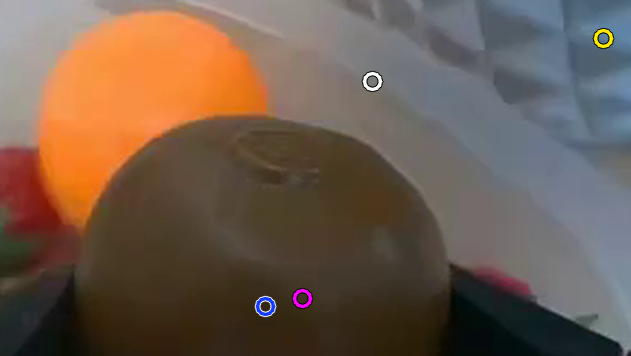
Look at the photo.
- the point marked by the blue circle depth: 8 centimetres
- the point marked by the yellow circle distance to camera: 14 centimetres
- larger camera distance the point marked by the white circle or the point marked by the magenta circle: the point marked by the white circle
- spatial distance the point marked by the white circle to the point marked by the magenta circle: 12 centimetres
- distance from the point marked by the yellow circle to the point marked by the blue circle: 9 centimetres
